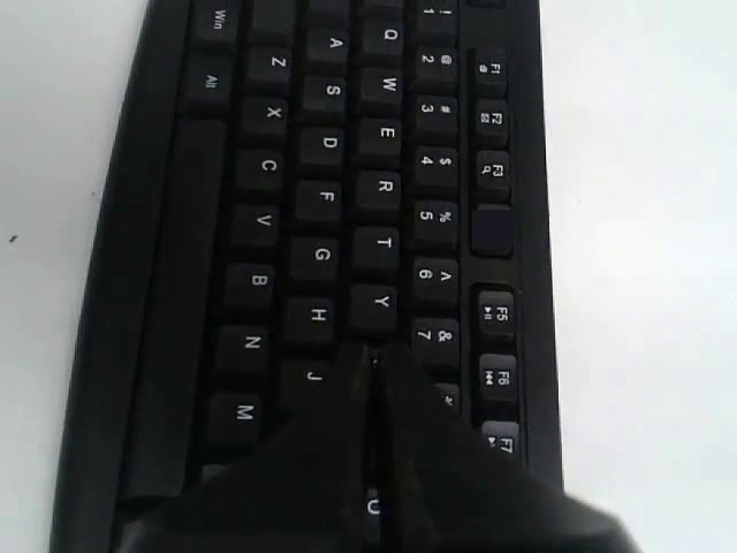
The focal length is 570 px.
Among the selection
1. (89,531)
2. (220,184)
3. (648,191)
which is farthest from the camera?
(648,191)

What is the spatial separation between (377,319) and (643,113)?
0.138m

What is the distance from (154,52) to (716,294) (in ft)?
0.711

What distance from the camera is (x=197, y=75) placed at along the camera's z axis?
189 mm

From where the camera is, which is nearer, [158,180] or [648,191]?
[158,180]

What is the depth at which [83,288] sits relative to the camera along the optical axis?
0.186m

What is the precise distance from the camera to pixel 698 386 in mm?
200

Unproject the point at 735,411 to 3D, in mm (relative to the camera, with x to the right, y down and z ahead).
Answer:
(129, 56, 201)

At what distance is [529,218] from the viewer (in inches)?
7.30

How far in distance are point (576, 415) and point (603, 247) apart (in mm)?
61

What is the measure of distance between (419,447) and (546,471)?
0.107 m

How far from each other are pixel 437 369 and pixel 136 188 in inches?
4.30

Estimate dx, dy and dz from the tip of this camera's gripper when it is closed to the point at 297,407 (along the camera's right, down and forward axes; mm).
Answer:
(-22, 10, 42)

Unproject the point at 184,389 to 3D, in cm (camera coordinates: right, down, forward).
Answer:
(-5.2, 3.9, 16.2)

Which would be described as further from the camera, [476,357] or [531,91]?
[531,91]

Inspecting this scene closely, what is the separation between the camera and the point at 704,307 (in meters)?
0.207

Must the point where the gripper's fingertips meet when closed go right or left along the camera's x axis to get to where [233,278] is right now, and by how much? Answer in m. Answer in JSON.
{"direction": "left", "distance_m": 0.042}

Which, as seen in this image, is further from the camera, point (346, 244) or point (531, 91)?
point (531, 91)

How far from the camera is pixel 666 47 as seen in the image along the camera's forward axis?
0.231 meters

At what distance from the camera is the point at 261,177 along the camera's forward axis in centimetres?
18.0

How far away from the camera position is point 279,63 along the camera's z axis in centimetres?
19.1

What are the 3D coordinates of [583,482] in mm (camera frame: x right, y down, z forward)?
(70, 75, 187)

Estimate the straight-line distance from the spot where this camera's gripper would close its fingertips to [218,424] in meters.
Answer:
0.060

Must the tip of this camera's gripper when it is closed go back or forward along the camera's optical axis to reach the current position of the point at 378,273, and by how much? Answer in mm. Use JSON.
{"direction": "forward", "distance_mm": 55}

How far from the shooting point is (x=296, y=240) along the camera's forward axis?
0.175 m

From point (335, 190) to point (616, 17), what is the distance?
0.144 meters

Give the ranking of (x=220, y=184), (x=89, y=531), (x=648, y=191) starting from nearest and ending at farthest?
(x=89, y=531)
(x=220, y=184)
(x=648, y=191)
